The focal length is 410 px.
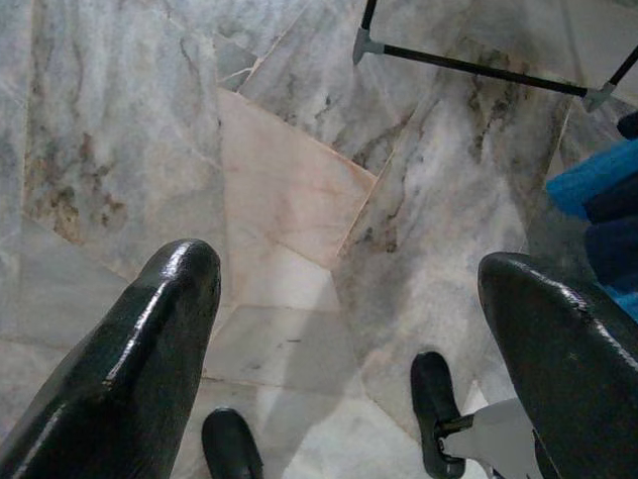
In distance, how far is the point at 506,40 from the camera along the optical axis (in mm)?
898

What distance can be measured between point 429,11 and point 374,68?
0.21 m

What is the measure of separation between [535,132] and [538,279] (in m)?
0.89

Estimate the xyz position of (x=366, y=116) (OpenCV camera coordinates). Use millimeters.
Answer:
(90, -229, 769)

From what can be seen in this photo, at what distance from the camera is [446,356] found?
676 mm

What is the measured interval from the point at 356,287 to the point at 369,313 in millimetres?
47

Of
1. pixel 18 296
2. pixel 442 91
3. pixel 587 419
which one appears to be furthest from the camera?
pixel 442 91

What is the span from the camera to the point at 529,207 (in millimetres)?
786

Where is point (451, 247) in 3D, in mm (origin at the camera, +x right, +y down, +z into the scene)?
(236, 14, 729)

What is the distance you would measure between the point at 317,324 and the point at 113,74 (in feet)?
1.79

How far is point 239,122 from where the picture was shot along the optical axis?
71.9 centimetres

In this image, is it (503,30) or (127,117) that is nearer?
(127,117)

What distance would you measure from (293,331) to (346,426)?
163 millimetres

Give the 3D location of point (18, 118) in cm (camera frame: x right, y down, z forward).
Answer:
(-47.6, -19.1, 65.4)

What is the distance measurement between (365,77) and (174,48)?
14.03 inches

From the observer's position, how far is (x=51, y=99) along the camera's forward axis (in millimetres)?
672

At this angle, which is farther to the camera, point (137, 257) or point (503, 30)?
point (503, 30)

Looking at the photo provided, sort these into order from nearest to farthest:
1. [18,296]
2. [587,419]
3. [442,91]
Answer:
[587,419] → [18,296] → [442,91]

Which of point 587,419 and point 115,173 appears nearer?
point 587,419

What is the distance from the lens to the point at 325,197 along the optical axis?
70.9 centimetres

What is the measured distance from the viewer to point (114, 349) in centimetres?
6.1

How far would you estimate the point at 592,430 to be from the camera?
6.5cm

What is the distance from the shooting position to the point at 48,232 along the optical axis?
0.62 metres
